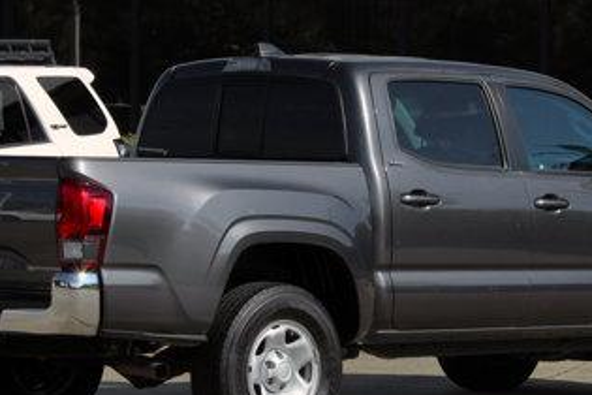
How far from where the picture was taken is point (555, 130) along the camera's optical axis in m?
11.3

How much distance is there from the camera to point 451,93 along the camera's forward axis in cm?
1085

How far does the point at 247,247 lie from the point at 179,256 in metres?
0.42

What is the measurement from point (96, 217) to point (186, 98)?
6.84 ft

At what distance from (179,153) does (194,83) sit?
377mm

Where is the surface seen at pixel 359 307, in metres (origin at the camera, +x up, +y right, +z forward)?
(-0.53, 0.31, 10.13)

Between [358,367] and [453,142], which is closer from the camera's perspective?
[453,142]

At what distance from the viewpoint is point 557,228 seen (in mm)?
10902

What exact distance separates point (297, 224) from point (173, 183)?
72 cm

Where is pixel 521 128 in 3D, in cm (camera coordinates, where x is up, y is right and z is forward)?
(36, 119, 1105)

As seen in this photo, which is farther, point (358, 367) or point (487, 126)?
point (358, 367)

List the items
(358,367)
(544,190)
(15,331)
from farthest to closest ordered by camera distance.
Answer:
(358,367)
(544,190)
(15,331)

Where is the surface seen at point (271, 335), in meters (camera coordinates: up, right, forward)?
(-0.64, -0.11, 9.72)

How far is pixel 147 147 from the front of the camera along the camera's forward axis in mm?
11212

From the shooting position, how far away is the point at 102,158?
921 cm

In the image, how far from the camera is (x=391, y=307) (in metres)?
10.2

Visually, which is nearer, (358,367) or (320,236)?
(320,236)

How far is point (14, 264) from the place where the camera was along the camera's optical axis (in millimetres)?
9317

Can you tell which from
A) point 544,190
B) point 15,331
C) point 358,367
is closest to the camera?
point 15,331

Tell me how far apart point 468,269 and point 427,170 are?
0.55 m

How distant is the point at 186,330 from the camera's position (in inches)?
369

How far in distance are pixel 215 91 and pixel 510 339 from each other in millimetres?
2004

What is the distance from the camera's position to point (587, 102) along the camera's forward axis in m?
11.5
